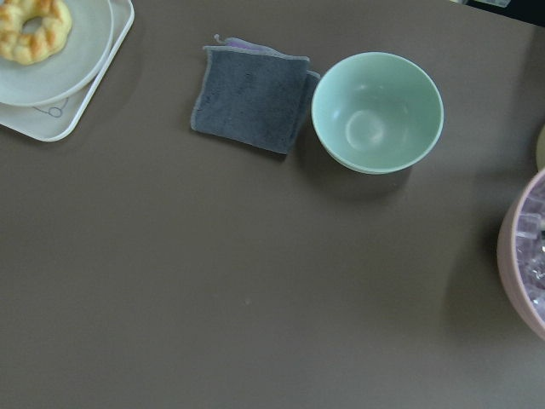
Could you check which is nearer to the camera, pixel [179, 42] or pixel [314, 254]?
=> pixel [314, 254]
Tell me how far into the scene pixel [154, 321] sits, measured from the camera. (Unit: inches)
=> 16.8
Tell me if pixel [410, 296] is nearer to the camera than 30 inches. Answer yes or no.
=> Yes
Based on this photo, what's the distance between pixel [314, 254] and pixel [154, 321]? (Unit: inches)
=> 7.4
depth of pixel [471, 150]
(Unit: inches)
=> 17.6
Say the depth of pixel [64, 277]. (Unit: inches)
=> 17.5
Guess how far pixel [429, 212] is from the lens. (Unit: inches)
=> 17.1
